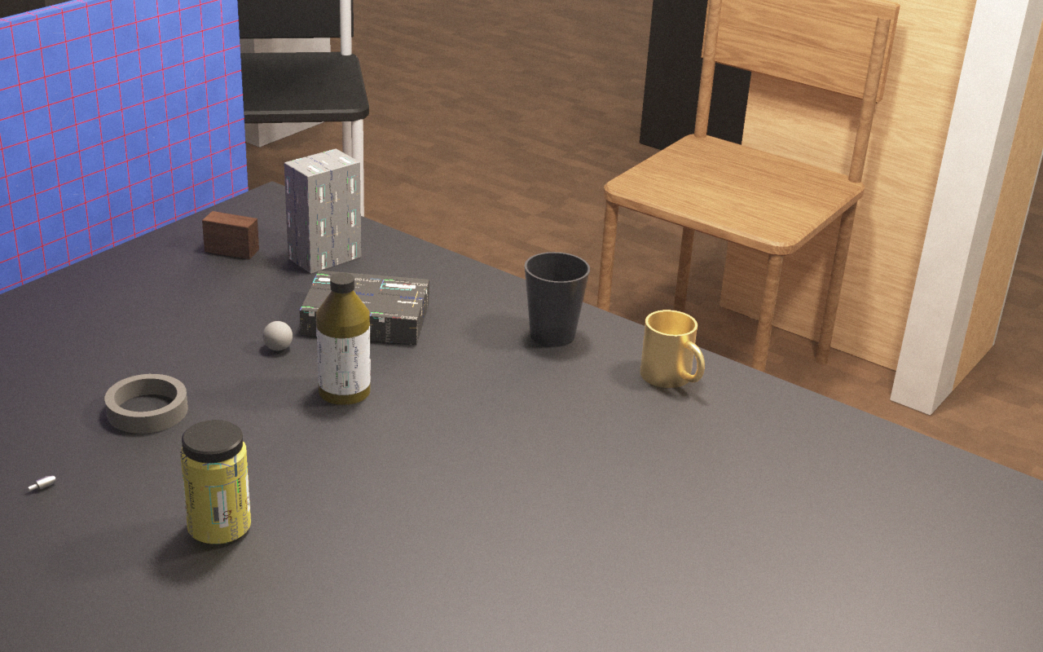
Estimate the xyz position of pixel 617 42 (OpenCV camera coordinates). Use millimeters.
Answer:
(362, -1070, 5152)

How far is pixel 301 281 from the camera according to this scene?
2.015 meters

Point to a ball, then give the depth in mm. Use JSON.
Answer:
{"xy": [277, 336], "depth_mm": 1818}

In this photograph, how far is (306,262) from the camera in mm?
2035

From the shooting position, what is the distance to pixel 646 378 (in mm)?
1817

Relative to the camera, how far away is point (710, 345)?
10.564ft

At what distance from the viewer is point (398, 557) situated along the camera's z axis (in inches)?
58.34

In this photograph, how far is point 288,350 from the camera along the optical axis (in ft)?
6.054

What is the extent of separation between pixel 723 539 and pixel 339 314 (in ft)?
1.766

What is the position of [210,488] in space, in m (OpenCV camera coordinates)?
(-0.329, 0.172, 1.441)

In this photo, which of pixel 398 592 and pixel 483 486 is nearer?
pixel 398 592

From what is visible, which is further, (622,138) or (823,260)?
(622,138)

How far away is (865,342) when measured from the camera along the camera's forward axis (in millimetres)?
3173

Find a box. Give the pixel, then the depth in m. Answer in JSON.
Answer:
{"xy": [323, 209], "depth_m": 2.002}

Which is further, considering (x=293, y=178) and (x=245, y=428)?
(x=293, y=178)

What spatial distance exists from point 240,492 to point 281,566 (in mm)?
91

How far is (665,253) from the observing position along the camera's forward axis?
11.919 feet

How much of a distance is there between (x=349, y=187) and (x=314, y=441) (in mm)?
496

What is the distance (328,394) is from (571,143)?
8.675 ft
